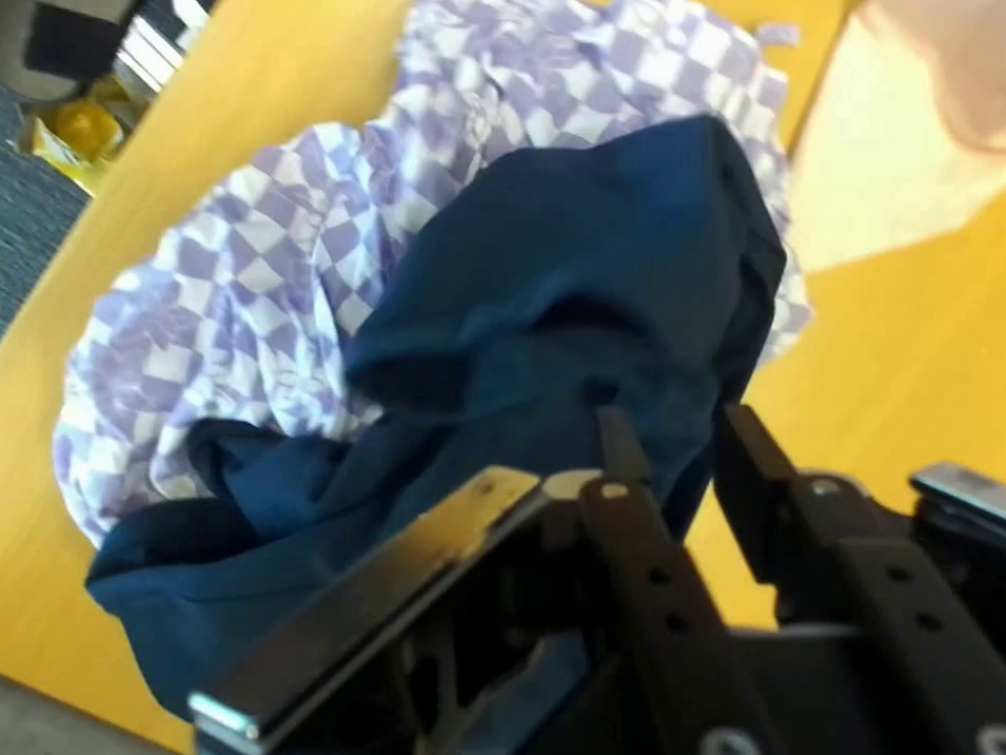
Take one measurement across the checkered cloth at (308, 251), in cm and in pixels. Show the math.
Physical size ~ 30.9 cm
Opposite edges: (66, 363), (759, 45)
Size in pixels = sqrt((759 - 66)**2 + (363 - 45)**2) = 762 px
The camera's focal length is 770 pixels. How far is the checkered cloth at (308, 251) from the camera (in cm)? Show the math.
Distance from the camera = focal length * physical size / size in pixels = 770 * 30.9 / 762 = 31.2 cm
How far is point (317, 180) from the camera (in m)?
0.313
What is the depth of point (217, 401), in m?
0.311
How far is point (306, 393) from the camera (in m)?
0.302
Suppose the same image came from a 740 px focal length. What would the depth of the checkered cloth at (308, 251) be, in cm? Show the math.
Distance from the camera = focal length * physical size / size in pixels = 740 * 30.9 / 762 = 30.0 cm
